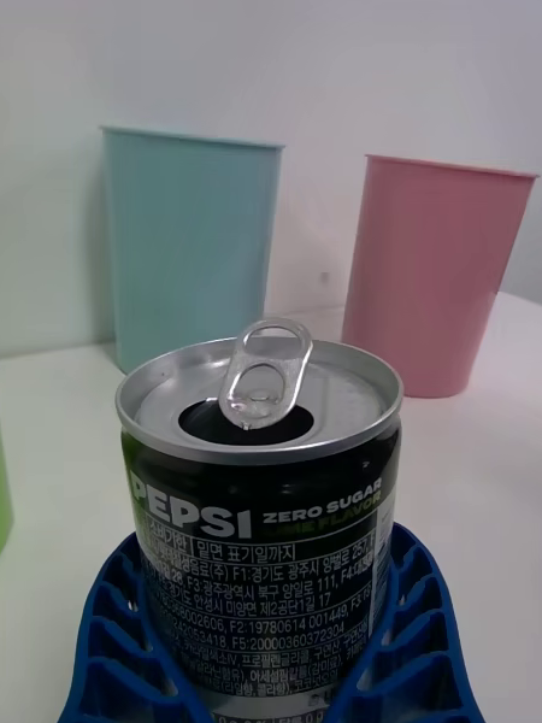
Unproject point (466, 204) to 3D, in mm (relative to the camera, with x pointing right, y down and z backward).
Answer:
(170, -136, -410)

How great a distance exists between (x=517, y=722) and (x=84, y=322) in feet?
1.63

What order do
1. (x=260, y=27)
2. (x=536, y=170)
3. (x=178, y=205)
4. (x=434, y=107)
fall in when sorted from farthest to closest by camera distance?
1. (x=536, y=170)
2. (x=434, y=107)
3. (x=260, y=27)
4. (x=178, y=205)

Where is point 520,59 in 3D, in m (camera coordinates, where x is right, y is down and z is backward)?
(0.394, -0.475, -0.746)

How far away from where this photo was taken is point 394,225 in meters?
0.44

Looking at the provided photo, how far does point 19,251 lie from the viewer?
0.46 m

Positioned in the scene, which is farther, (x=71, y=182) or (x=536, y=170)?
(x=536, y=170)

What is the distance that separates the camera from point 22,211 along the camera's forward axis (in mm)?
449

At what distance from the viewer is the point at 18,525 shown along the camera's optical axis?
0.959 ft

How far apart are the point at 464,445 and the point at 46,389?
1.280 ft

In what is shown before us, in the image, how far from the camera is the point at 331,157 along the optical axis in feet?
2.05

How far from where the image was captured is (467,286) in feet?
1.47

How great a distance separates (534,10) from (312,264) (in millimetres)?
517

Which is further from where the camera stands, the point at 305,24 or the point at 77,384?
the point at 305,24

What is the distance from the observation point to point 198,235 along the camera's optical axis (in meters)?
0.40

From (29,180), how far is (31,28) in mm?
120

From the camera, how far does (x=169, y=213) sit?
38.8 centimetres

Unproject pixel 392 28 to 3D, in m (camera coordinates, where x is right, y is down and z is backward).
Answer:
(0.151, -0.415, -0.593)

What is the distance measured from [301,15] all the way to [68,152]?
298 mm

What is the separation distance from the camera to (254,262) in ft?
1.44

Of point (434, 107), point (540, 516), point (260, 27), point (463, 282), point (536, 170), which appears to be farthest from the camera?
point (536, 170)

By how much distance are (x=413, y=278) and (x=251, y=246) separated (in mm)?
157
